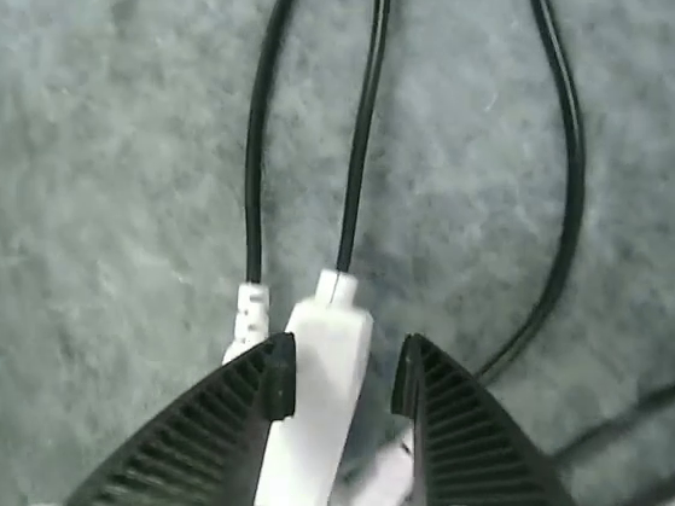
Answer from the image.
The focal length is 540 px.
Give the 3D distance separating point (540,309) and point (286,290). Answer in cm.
6.8 cm
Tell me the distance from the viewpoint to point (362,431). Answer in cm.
14.9 cm
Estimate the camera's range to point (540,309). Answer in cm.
14.4 cm
